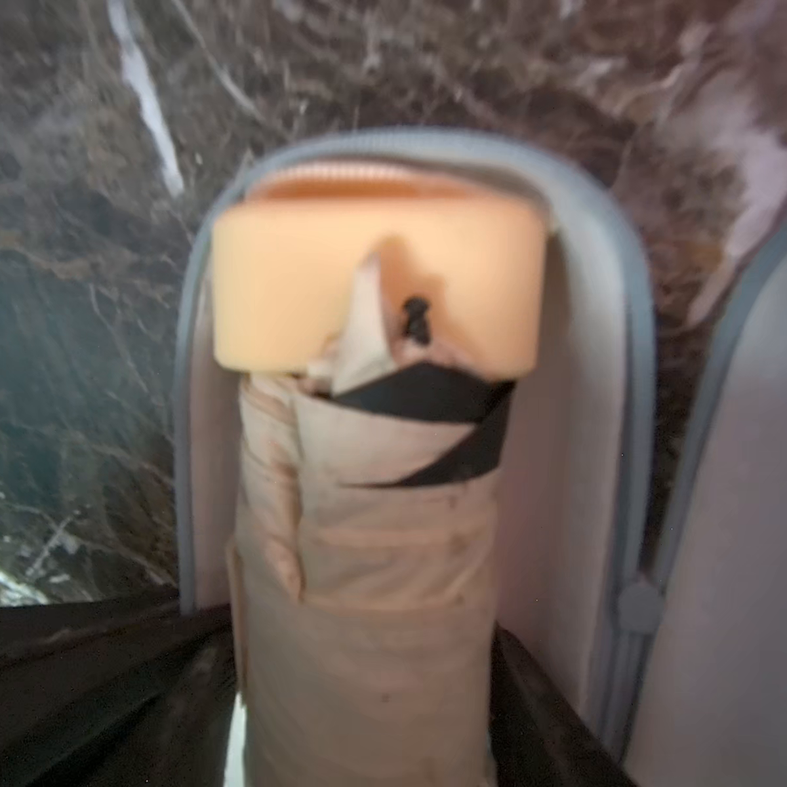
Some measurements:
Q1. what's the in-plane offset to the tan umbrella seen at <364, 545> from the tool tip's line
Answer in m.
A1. Right by 0.001 meters, up by 0.042 meters

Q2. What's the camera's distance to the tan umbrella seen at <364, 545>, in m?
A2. 0.064 meters

